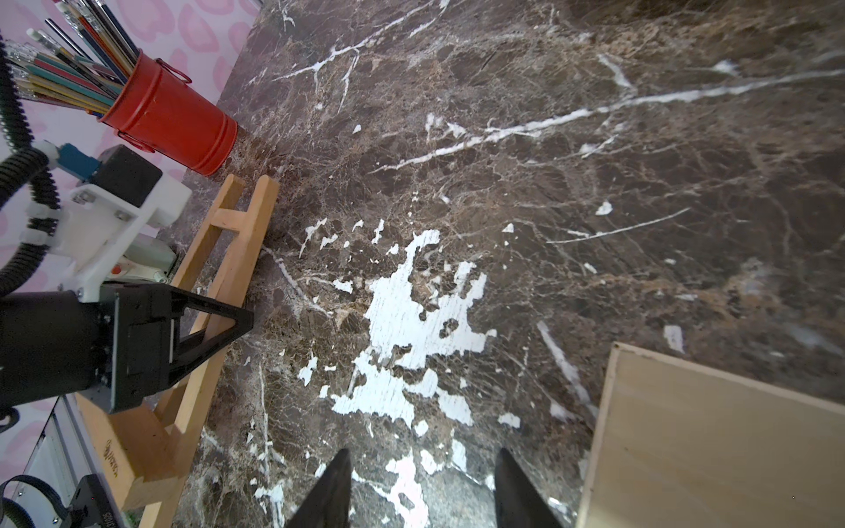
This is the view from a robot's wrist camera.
how far to strafe and how far to raise or lower to aim at the bare wooden easel at [145, 442]
Answer in cm.
That's 19.2 cm to the left and 10.3 cm down.

What is the projected distance from the fingertips to the bare wooden easel at [145, 442] along the approach direction in cm?
Close to 6.6 cm.

